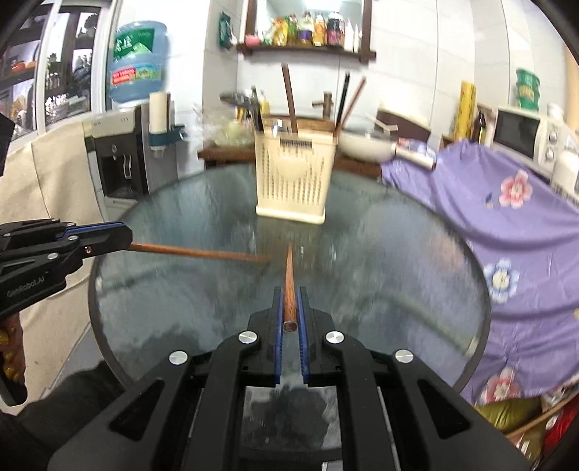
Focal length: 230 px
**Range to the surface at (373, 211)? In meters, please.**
That's 0.497 meters.

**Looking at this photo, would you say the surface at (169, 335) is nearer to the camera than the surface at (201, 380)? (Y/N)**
N.

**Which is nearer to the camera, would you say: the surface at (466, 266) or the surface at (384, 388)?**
The nearer one is the surface at (384, 388).

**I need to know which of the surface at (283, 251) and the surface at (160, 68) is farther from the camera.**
The surface at (160, 68) is deeper.

